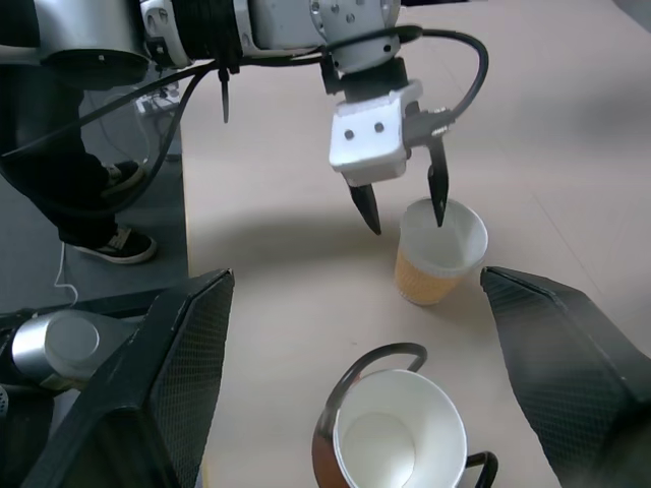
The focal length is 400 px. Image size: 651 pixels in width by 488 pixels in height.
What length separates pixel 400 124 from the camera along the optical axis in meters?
0.232

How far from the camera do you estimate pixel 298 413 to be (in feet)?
1.062

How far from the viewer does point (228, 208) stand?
0.424 meters

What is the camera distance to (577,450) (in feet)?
0.222

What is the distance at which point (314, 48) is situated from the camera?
26.2 cm

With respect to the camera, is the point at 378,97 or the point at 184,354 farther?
the point at 378,97

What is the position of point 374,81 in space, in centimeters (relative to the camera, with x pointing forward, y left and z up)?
(26.1, -3.6, 10.6)

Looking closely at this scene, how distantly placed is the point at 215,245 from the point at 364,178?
0.207 metres

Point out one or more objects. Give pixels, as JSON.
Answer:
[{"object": "loose paper cup", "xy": [435, 254]}]

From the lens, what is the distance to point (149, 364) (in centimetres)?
6.2

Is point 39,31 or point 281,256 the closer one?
point 39,31

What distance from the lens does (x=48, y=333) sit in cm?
37.8

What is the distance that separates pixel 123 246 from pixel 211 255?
0.883 m

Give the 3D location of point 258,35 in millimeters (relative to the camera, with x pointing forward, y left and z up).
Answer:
(259, 40, 136)

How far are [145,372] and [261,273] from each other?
32.6 centimetres

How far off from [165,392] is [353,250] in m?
0.341

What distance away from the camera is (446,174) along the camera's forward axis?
0.311m

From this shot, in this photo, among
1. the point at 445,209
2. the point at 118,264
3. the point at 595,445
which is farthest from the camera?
the point at 118,264
